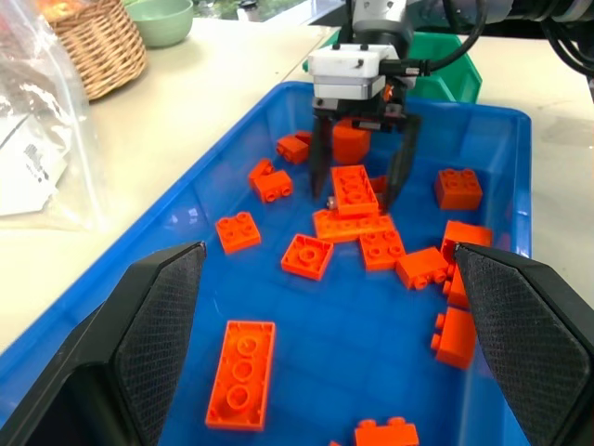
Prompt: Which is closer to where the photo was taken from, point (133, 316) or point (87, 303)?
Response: point (133, 316)

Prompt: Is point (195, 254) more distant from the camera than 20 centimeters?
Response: No

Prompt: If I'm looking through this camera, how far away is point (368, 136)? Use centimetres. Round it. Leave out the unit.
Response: 35

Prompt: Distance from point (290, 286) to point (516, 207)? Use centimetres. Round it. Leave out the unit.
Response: 15

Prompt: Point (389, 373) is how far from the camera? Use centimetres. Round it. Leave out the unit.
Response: 21

